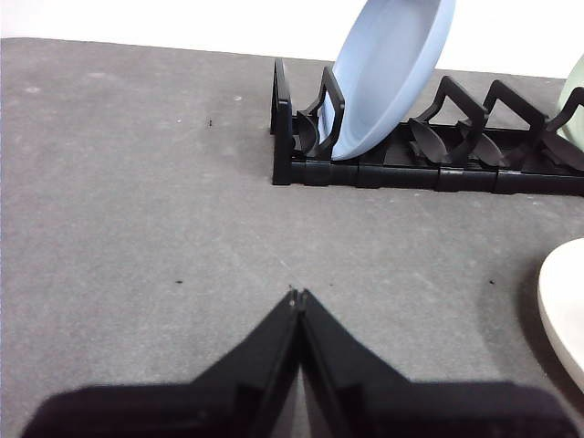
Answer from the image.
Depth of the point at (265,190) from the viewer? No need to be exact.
37 cm.

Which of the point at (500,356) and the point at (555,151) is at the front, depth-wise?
Going with the point at (500,356).

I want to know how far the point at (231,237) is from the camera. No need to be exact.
The camera is 31 cm from the point at (231,237).

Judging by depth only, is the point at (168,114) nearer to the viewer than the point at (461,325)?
nope

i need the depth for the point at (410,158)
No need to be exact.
Roughly 44 cm.

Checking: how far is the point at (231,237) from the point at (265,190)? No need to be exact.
roughly 7 cm

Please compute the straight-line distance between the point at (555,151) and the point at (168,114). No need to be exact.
43 cm

